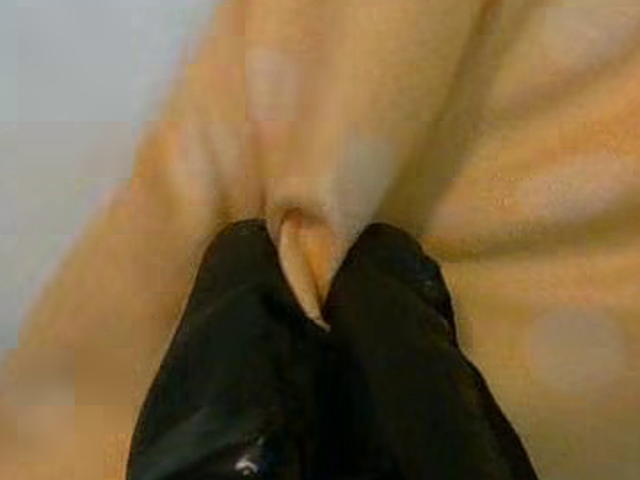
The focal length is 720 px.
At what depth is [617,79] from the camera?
9.0 centimetres

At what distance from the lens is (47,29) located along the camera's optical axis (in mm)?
109

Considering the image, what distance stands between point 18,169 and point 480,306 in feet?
0.238

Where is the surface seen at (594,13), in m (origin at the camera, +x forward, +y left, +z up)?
(0.089, -0.033, 0.027)

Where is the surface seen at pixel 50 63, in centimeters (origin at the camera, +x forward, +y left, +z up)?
(10.8, 4.2, 2.8)

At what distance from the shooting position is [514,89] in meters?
0.092

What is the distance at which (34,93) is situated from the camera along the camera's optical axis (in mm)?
108

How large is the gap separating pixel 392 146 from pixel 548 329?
31 mm

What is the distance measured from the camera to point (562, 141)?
0.299ft

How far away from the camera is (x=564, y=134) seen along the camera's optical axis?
91 mm

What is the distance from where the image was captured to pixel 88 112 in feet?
0.352

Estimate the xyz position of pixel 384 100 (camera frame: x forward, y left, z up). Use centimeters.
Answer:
(8.3, -0.7, 1.6)

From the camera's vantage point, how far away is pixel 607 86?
3.54 inches

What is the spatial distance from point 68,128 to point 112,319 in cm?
3.3

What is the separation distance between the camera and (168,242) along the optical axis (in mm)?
94

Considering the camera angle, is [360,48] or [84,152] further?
[84,152]

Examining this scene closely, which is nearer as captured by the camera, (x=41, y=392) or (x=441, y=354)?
(x=441, y=354)

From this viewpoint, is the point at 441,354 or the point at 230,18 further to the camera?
the point at 230,18

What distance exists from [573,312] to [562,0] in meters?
0.038

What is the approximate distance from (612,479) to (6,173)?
0.312 feet
